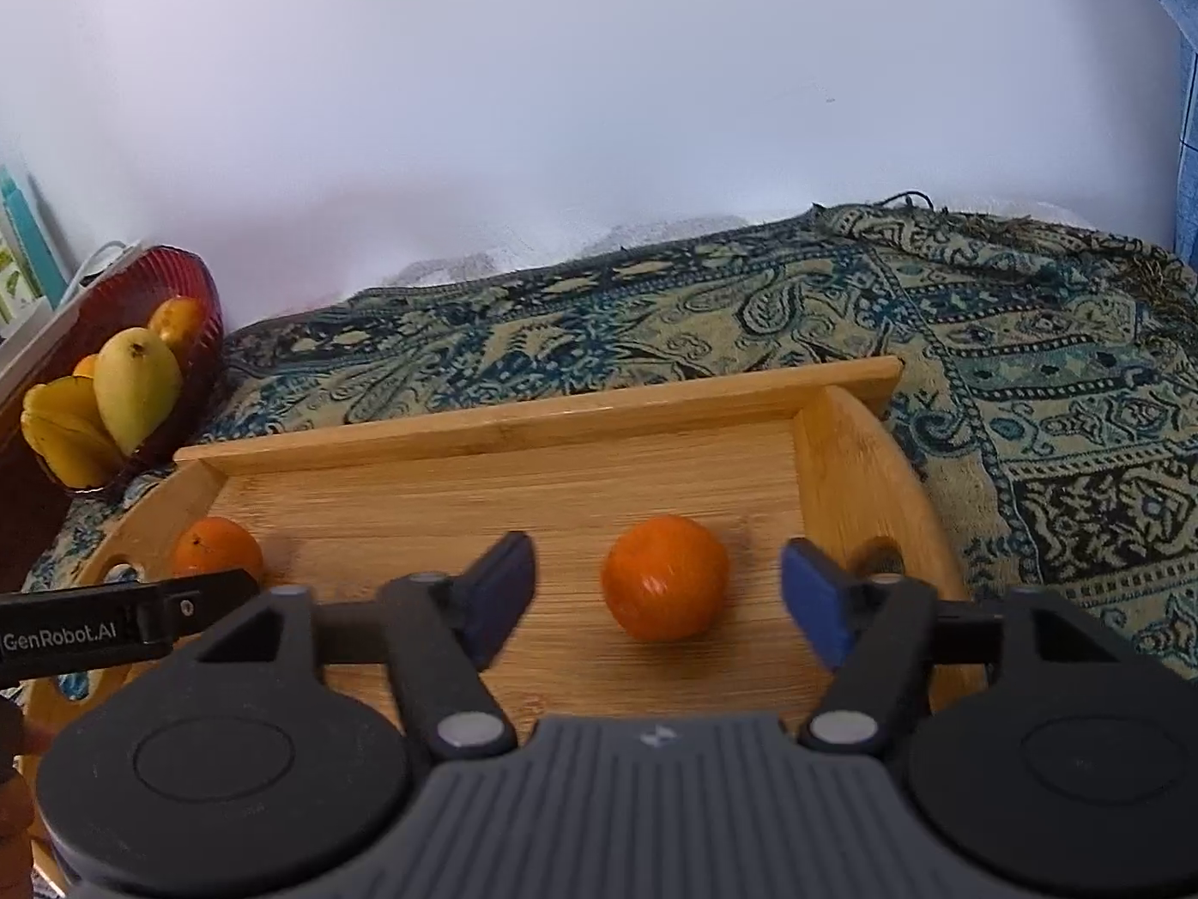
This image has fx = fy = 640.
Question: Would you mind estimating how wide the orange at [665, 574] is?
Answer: 3.6 cm

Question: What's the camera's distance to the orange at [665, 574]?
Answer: 16.6 cm

